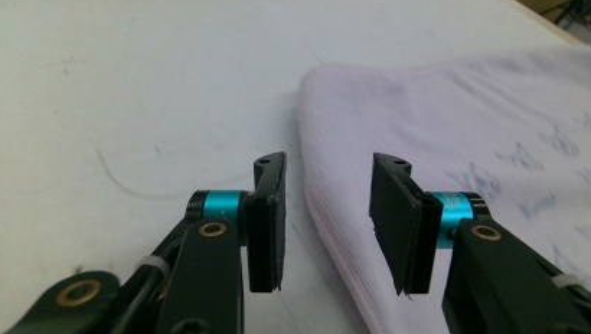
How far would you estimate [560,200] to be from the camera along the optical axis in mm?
188

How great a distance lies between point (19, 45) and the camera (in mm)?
167

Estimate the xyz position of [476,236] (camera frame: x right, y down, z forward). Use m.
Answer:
(0.039, 0.015, 0.068)

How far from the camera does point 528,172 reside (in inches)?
7.79

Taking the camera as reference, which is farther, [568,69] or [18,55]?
[568,69]

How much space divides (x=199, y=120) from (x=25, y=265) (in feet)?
0.299

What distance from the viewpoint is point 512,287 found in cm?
5.4

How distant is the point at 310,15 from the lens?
257 mm

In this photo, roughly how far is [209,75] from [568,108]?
294mm

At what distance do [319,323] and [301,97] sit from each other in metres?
0.122

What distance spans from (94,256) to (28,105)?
0.086m

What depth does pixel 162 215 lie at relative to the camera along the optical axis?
12.9 centimetres

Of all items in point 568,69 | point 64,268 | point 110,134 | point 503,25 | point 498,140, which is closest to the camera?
point 64,268

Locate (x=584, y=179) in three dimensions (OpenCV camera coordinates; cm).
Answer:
(19.4, 0.8, 20.7)

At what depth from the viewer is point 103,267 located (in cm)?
11.2

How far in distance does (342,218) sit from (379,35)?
0.189m

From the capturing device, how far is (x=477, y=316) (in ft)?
0.216

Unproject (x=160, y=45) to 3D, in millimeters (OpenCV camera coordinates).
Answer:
(-83, -75, 193)

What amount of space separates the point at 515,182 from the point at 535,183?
1.6 centimetres

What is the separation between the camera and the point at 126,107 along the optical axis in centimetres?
15.8

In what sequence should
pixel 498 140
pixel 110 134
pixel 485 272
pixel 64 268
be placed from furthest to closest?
pixel 498 140, pixel 110 134, pixel 64 268, pixel 485 272

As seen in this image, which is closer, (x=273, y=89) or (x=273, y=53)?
(x=273, y=89)

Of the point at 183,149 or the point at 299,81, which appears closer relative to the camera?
the point at 183,149
